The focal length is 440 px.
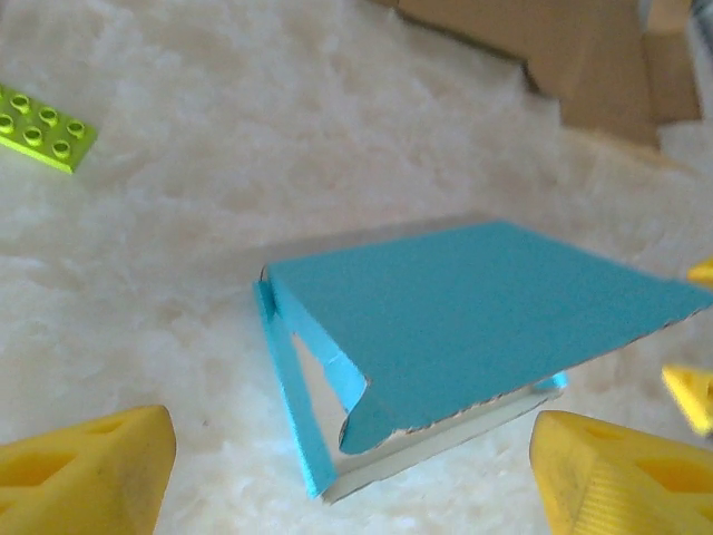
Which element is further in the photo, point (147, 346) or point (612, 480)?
point (147, 346)

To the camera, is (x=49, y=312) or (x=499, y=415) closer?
(x=49, y=312)

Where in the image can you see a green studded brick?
[39,128]

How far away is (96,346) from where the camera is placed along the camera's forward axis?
245mm

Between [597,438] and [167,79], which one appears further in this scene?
[167,79]

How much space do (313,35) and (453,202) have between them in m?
0.184

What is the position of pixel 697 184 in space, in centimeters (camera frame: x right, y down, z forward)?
(41.6, -10.3, 51.7)

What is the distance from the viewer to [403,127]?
0.374 metres

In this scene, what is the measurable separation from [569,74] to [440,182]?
246 millimetres

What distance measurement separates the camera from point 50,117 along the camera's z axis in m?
0.262

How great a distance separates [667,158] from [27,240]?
62.8cm

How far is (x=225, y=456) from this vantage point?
0.253 metres

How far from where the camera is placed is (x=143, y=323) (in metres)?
0.257

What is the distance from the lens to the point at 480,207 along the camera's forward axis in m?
0.380

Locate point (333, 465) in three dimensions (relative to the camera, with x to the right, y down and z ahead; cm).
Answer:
(-1.0, 12.1, 27.2)

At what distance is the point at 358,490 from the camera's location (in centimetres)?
27.4

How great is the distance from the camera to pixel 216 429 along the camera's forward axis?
0.255 meters

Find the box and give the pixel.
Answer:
(468, 312)

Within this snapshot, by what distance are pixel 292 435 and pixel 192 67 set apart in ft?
0.874
